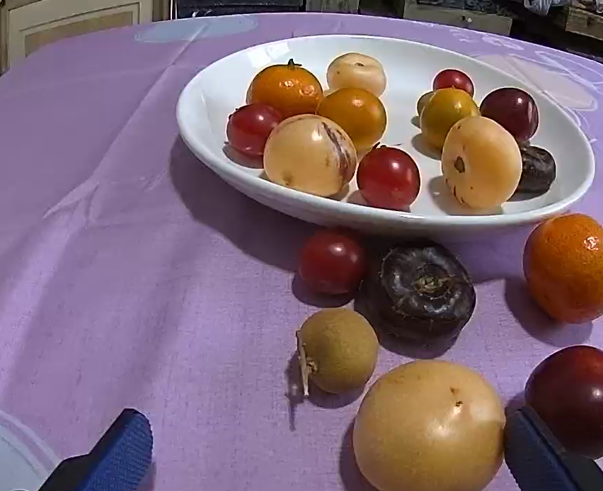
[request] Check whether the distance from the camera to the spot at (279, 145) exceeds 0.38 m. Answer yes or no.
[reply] No.
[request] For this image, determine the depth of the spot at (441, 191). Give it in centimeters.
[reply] 22.5 cm.
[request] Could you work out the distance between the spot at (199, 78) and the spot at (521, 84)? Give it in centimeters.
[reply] 24.2 cm.
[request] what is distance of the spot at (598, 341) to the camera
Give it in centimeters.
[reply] 16.4 cm.
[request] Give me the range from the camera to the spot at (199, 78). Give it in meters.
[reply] 0.270 m.
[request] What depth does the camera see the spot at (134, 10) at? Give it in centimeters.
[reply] 107.4 cm.
